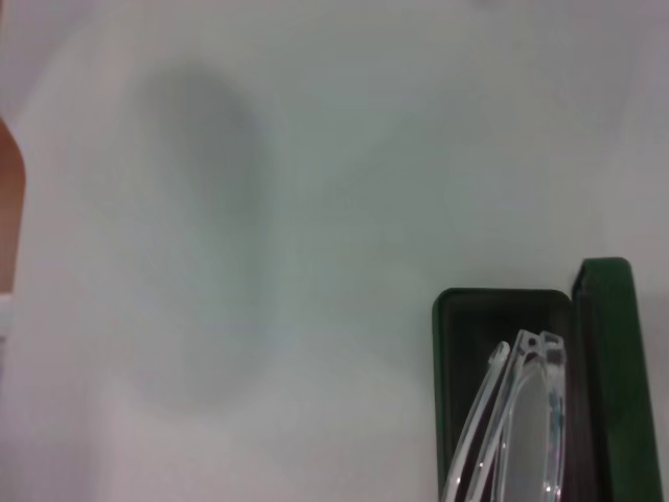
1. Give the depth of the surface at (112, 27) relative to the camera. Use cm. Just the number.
35.8
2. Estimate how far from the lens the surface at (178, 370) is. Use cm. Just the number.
30.6
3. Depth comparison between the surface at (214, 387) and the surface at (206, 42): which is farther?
surface at (206, 42)
